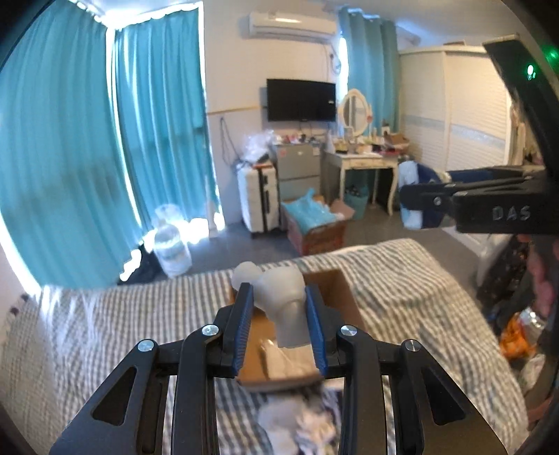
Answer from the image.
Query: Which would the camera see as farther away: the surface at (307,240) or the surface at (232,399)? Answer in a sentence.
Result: The surface at (307,240) is further away.
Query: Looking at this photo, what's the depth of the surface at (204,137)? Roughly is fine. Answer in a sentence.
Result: The surface at (204,137) sits about 6 ft away.
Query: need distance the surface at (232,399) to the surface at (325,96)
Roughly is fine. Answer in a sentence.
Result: It comes to 7 ft.
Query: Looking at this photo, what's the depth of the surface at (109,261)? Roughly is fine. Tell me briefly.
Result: Estimated at 4 ft.
